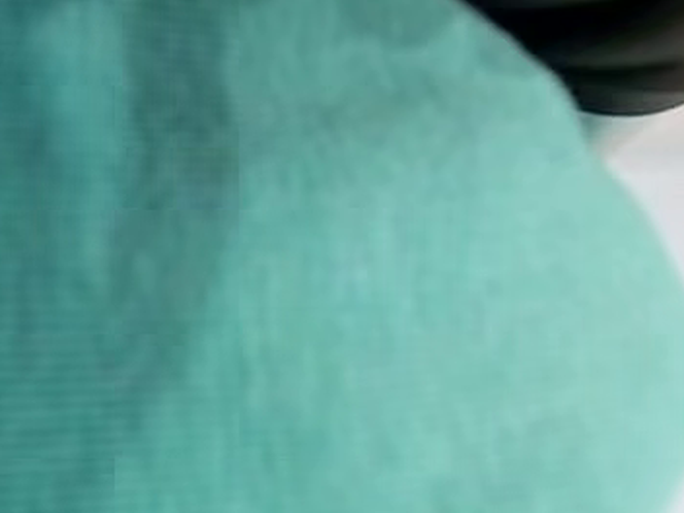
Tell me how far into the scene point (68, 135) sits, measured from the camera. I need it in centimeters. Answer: ~5.0 centimeters
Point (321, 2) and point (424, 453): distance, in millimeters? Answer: ~47 millimeters
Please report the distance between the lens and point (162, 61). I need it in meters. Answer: ~0.054 meters
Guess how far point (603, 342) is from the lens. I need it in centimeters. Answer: ~7.4 centimeters
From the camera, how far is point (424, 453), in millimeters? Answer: ~64 millimeters
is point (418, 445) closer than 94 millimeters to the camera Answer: Yes
